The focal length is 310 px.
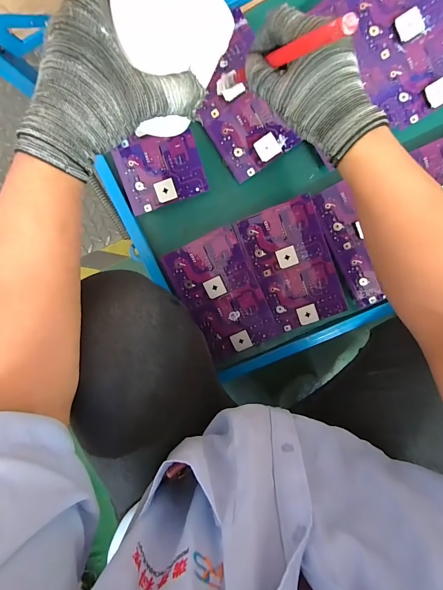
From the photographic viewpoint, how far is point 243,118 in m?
0.461

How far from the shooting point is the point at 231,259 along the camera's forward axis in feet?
1.645

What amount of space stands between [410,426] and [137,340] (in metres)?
0.390

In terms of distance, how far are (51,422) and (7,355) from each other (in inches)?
2.68

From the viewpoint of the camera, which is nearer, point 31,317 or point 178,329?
point 31,317

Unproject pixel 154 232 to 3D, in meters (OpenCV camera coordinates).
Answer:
(-0.112, -0.106, 0.521)

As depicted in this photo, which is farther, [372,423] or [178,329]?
[372,423]

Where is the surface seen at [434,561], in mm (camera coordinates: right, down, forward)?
(137, 171, 200)

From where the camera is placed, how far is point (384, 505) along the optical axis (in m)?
0.249

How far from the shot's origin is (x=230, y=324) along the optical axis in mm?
517

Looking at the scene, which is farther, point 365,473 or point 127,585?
point 365,473

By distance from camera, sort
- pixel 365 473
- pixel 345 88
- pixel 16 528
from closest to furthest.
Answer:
pixel 16 528 → pixel 345 88 → pixel 365 473

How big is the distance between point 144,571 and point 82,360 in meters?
0.159

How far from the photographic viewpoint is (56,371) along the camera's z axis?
0.241m

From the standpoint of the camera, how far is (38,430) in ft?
0.757

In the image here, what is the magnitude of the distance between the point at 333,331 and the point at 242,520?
0.375m

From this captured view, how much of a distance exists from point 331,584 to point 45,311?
267 mm

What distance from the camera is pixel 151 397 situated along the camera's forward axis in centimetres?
29.9

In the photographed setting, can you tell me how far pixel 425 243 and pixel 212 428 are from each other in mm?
292

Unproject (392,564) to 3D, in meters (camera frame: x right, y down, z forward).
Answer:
(0.113, 0.177, 0.204)

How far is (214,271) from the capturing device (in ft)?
1.647

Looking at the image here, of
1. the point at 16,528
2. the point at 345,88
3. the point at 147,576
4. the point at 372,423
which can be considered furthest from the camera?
the point at 372,423

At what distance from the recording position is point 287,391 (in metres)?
0.773
